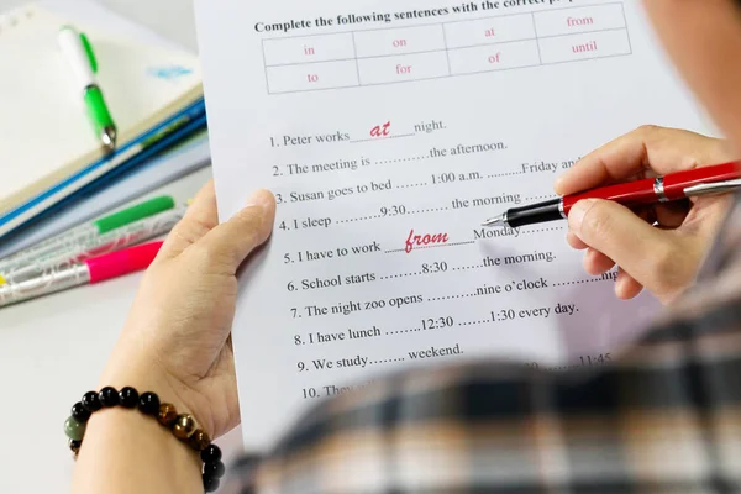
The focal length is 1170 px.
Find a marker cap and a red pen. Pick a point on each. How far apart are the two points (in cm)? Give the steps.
Marker cap: at (135, 214), depth ≈ 58.9 cm
Red pen: at (634, 194), depth ≈ 47.1 cm
Difference across the image ≈ 22.5 cm
Depth difference = 58.9 − 47.1 = 11.8 cm
Distance = √(difference across the image² + depth difference²) = √(22.5² + 11.8²) = 25.4 cm
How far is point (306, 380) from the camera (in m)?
0.471
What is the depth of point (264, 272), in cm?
48.8
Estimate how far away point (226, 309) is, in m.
0.492
